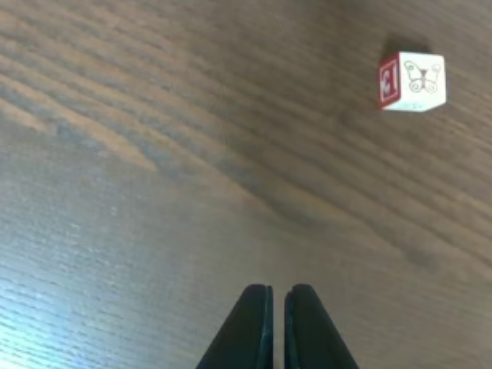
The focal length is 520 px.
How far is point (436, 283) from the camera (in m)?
0.325
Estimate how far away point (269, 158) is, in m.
0.311
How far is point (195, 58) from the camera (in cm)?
31.0
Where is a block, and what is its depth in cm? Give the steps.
Position in the image: (411, 71)
Edges: (379, 82), (444, 82)
Span in pixels = 444 - 379 = 65 px
Real span: about 4.0 cm
Distance from the camera = focal length * real span / span in pixels = 520 * 4.0 / 65 = 32.0 cm
